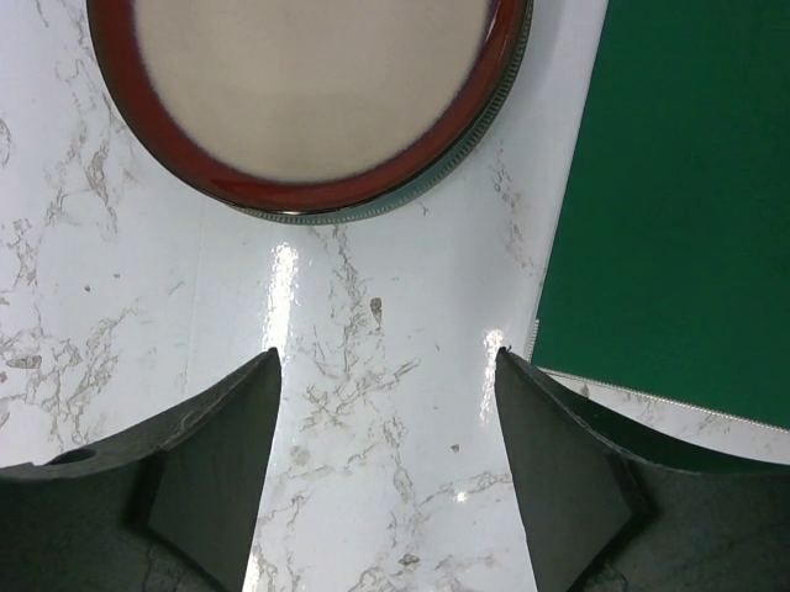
(1) If you stood in front of the camera looking at it, would the green board near x=664, y=301 be on your left?
Solution: Yes.
(2) If the green board near x=664, y=301 were slid sideways to the farther side edge of the photo, which edge would it reach, right or left?
Solution: Left.
